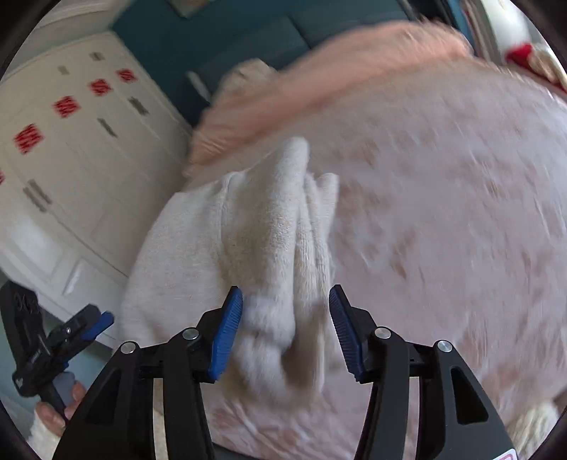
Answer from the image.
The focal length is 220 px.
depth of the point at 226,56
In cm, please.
128.8 centimetres.
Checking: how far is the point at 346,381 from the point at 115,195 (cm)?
Around 158.7 centimetres.
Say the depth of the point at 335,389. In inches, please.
The depth is 8.1 inches.
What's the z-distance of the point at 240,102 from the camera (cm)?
Approximately 105.3 centimetres.
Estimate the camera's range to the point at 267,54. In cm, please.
I'd say 126.0 centimetres.
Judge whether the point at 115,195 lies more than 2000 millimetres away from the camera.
No
